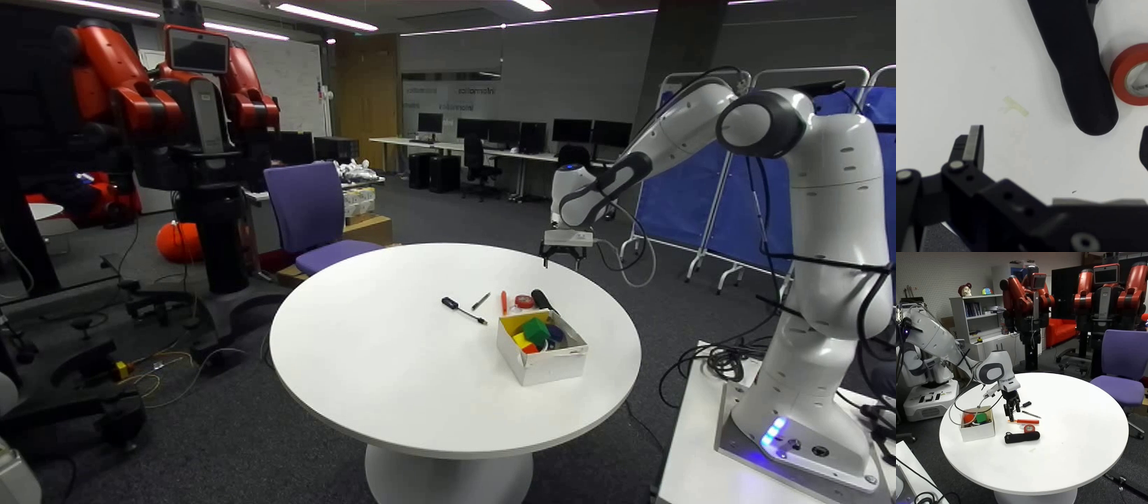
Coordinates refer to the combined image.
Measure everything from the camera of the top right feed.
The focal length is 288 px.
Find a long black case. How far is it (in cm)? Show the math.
Pixel: (1071, 45)
Endpoints: (1050, 57), (1096, 40)
Size in pixels = √((1096 − 1050)² + (57 − 40)²) = 49 px
True size ≈ 4.7 cm
Depth = focal length × true size / size in pixels = 288 × 4.7 / 49 = 27.6 cm
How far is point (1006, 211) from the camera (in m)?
0.083
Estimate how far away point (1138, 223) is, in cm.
8.1
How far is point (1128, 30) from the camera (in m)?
0.293
